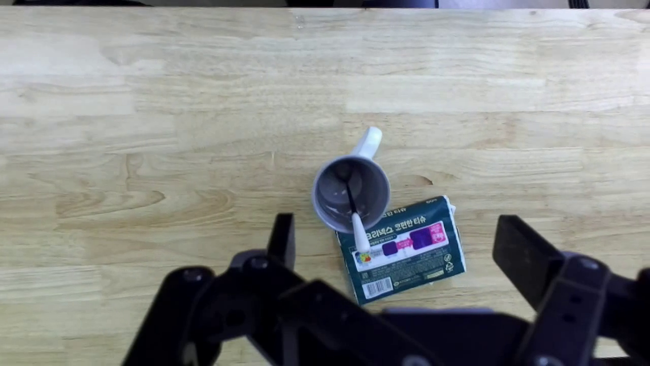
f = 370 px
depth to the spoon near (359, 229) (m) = 0.382
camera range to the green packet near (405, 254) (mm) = 503
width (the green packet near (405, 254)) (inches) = 4.4
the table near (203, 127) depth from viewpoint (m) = 0.500
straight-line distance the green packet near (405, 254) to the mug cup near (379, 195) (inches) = 4.9
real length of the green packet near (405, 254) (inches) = 6.2
